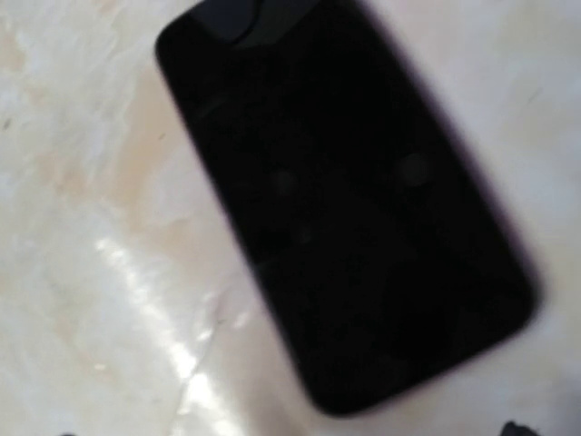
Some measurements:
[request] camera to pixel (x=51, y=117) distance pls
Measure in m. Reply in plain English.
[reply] The camera is separated from pixel (x=51, y=117) by 0.183 m.
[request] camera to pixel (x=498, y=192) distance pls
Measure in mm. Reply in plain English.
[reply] From the lens, pixel (x=498, y=192) is about 127 mm away.
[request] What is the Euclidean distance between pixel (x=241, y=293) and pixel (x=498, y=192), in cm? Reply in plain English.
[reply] A string stretched from pixel (x=241, y=293) to pixel (x=498, y=192) would measure 8.3 cm.
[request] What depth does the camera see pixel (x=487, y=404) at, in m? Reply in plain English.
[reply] From the viewpoint of this photo, pixel (x=487, y=404) is 0.118 m away.
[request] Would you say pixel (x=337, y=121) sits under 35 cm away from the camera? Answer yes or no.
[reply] Yes.
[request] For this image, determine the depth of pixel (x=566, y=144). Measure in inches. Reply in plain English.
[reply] Pixel (x=566, y=144) has a depth from the camera of 4.8 in.
